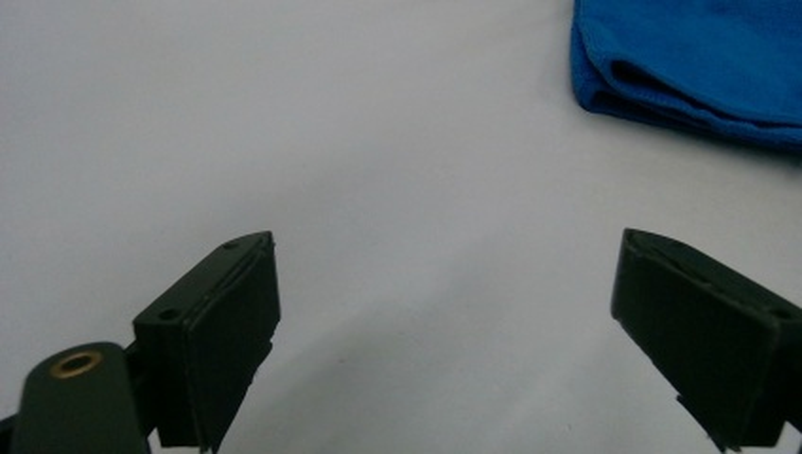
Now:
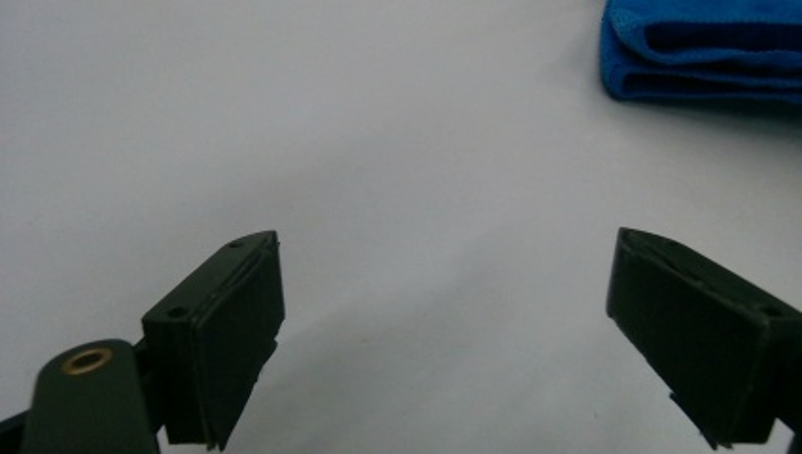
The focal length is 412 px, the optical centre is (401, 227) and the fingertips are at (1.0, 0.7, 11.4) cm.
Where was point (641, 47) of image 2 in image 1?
[607, 77]
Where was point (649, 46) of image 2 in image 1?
[614, 77]
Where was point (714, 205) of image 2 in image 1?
[686, 211]
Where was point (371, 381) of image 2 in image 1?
[368, 389]
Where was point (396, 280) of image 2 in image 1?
[388, 289]
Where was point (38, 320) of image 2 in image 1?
[31, 330]
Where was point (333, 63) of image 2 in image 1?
[319, 79]
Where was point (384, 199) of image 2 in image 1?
[373, 210]
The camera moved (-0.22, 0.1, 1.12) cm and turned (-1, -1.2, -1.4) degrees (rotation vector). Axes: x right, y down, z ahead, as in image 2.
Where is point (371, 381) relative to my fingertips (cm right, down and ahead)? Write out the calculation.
In image 1: (368, 389)
Lens distortion: small
With the camera's turn undone = (368, 389) rotated by (1, 1.2, 1.4) degrees = (373, 380)
Shift in x = 373 - 371 = 2 px, too small to triangulate
Depth ≈ 12.2 cm
Right of the camera = (x - centre x) * depth / focal length = (371 - 401) * 12.2 / 412 = -0.9 cm
Down from the camera = (y - centre y) * depth / focal length = (381 - 227) * 12.2 / 412 = 4.6 cm
From the fingertips = (right, down, depth) - fingertips = (-0.9, 4.6, 12.2) - (1.0, 0.7, 11.4) = (-1.9, 3.9, 0.8) cm
Between the fingers? no
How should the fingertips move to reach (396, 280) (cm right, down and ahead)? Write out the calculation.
In image 1: (388, 289)
Lens distortion: small
With the camera's turn undone = (388, 289) rotated by (1, 1.2, 1.4) degrees = (395, 281)
Shift in x = 395 - 396 = -1 px, too small to triangulate
Depth ≈ 14.2 cm
Right of the camera = (x - centre x) * depth / focal length = (396 - 401) * 14.2 / 412 = -0.2 cm
Down from the camera = (y - centre y) * depth / focal length = (280 - 227) * 14.2 / 412 = 1.8 cm
From the fingertips = (right, down, depth) - fingertips = (-0.2, 1.8, 14.2) - (1.0, 0.7, 11.4) = (-1.2, 1.1, 2.8) cm
Between the fingers? no
